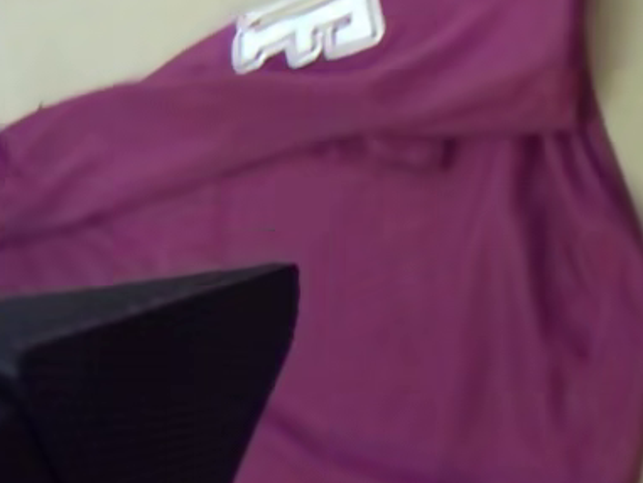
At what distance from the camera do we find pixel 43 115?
1.583 ft

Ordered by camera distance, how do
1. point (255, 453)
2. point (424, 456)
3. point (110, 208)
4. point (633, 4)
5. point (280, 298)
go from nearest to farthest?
point (280, 298) → point (633, 4) → point (424, 456) → point (255, 453) → point (110, 208)

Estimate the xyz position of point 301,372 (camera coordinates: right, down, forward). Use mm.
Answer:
(-14, 74, 326)

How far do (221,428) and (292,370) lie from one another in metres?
0.246

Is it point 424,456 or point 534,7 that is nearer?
point 534,7

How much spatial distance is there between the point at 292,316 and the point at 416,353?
19.5cm

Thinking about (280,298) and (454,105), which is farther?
(454,105)

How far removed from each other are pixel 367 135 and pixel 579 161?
0.110 metres

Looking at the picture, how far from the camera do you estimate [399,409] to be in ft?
0.962

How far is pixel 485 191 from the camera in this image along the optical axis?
27.2 cm

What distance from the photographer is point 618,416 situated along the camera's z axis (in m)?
0.232

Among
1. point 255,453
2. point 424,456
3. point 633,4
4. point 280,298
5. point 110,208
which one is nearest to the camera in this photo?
point 280,298

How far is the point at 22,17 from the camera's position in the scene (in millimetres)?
557

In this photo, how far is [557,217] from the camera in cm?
25.2

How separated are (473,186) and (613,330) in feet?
0.318

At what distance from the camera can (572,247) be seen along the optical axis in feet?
0.811

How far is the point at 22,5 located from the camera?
22.13 inches

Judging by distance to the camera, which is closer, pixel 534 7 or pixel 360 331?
pixel 534 7

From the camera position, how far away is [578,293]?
24.5 centimetres

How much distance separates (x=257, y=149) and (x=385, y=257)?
0.100m

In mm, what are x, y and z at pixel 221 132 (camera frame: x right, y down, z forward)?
(-62, -63, 346)

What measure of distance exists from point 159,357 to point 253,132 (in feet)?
0.893

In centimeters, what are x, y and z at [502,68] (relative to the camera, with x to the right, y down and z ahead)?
(8.2, -7.9, 24.8)
